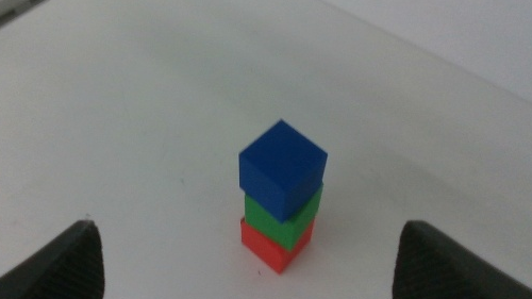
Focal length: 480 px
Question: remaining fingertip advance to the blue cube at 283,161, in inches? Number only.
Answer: 9.4

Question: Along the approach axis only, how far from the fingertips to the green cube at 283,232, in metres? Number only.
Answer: 0.251

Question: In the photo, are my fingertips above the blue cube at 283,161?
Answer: no

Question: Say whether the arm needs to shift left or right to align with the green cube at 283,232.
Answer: right

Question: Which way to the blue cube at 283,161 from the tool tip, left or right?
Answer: right

